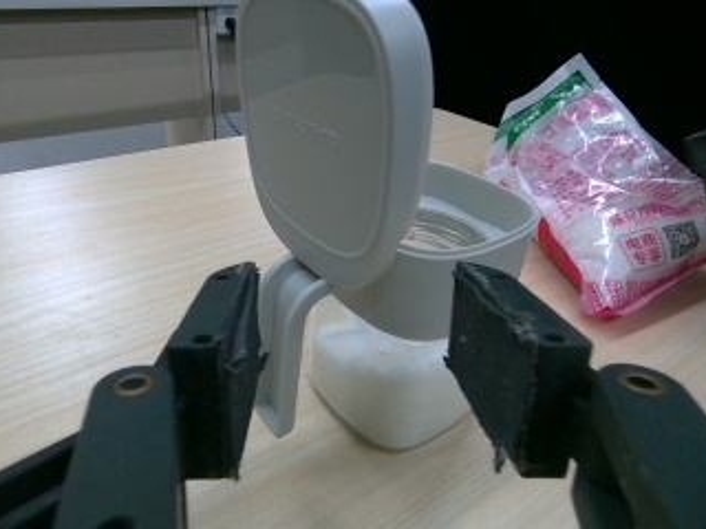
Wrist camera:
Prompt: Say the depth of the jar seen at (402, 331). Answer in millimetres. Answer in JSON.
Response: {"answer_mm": 170}

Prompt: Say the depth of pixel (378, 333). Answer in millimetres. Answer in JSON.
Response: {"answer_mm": 182}

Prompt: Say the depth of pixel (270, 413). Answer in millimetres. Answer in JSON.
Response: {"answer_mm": 188}

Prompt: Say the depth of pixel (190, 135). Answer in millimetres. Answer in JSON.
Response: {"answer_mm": 1714}

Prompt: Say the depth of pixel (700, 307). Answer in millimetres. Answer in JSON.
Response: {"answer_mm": 325}

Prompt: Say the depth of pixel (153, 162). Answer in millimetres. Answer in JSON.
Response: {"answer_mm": 471}

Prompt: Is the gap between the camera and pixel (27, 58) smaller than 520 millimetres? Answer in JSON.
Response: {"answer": false}

